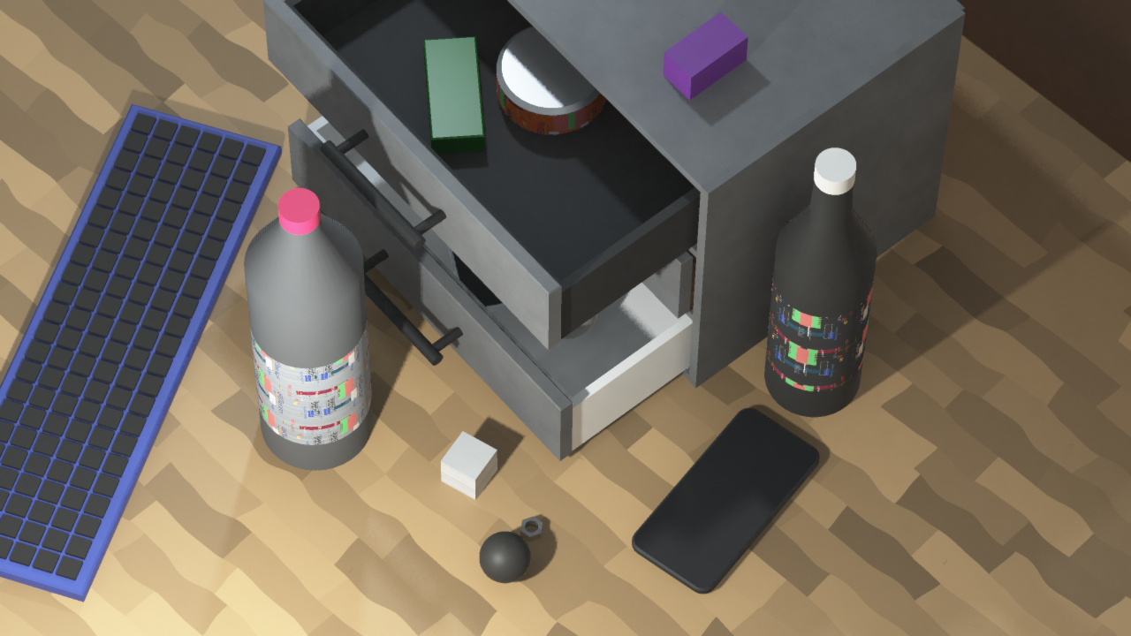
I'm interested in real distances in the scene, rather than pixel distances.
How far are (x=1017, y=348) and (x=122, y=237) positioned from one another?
0.718 meters

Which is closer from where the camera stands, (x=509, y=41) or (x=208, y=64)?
(x=509, y=41)

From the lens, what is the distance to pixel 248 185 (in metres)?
3.454

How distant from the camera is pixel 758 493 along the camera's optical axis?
3.316 meters

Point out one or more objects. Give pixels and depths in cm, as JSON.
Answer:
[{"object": "bottle", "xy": [821, 296], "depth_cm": 320.8}, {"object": "cube", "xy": [468, 465], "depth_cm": 330.1}]

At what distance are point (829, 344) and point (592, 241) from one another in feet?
0.667

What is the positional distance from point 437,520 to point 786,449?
0.910 ft

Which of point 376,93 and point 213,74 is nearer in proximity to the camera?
point 376,93

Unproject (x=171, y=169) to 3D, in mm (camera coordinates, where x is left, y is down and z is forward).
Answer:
(317, -120, 3458)

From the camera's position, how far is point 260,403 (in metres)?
3.299

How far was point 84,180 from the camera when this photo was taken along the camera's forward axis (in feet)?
11.391

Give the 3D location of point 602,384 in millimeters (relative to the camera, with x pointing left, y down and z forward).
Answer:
(-28, 51, 3290)

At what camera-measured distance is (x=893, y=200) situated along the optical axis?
3381 mm

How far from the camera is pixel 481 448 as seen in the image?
3.308 m

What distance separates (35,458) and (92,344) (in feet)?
0.363

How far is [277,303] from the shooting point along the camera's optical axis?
3134 millimetres

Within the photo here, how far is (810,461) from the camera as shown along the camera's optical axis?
3.331 metres
